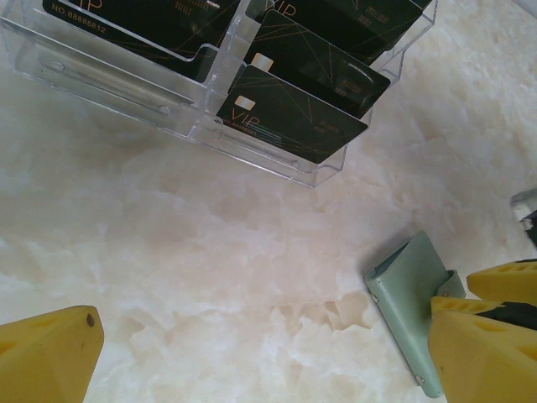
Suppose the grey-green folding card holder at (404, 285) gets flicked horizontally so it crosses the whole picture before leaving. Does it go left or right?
left
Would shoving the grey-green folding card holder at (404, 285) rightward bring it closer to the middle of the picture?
no
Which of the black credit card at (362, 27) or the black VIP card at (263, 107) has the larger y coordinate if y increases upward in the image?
the black credit card
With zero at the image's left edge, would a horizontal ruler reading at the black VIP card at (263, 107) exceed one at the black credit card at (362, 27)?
no
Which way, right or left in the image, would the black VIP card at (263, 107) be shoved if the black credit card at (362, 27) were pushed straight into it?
left
